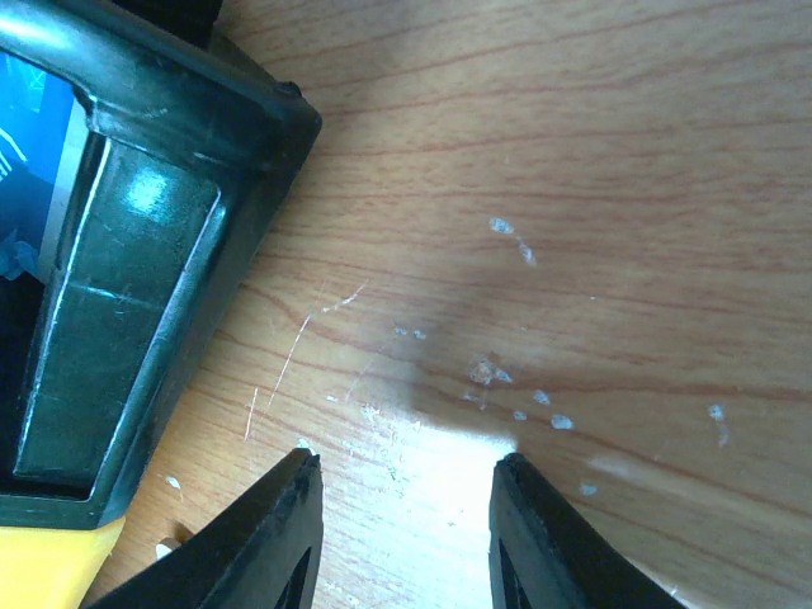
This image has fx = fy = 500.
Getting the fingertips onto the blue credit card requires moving 88 millimeters left, 62 millimeters up and 52 millimeters forward.
